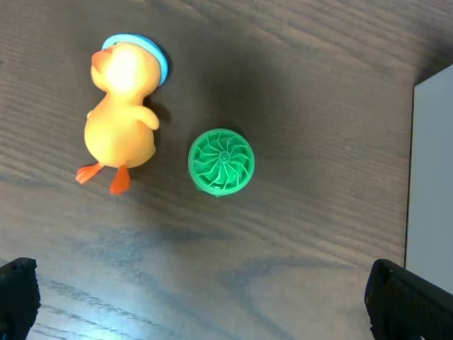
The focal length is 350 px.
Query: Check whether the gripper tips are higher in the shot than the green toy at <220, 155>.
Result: no
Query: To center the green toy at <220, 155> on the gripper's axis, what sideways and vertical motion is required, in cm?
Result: right: 1.7 centimetres, down: 4.3 centimetres
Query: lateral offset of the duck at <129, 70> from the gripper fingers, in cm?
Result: left: 4.9 centimetres
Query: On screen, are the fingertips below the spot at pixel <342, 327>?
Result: no
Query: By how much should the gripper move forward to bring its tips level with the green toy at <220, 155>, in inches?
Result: approximately 6.5 inches
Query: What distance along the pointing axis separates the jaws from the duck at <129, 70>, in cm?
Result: approximately 18.4 centimetres
